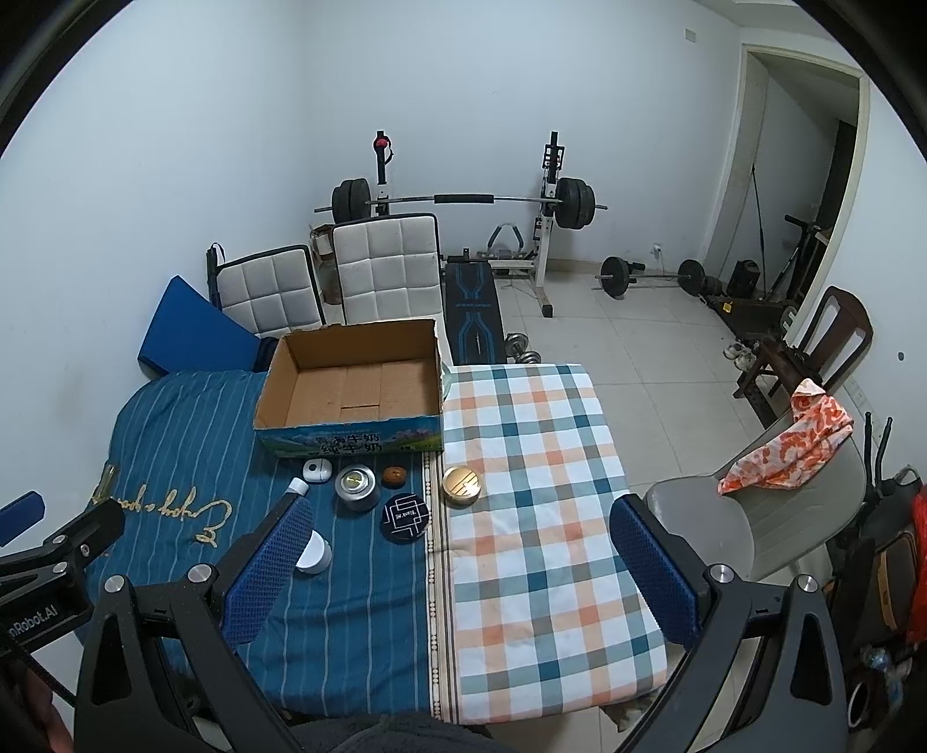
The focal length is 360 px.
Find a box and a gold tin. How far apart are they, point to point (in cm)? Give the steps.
Box: at (353, 382), depth ≈ 73.6 cm
Gold tin: at (462, 486), depth ≈ 56.5 cm
Difference across the image ≈ 28.8 cm
Depth difference = 73.6 - 56.5 = 17.1 cm
Total distance = sqrt(difference across the image^2 + depth difference^2) = sqrt(28.8^2 + 17.1^2) = 33.5 cm
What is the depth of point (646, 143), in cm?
170.9
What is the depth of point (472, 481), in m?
0.572
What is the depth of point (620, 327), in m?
2.048
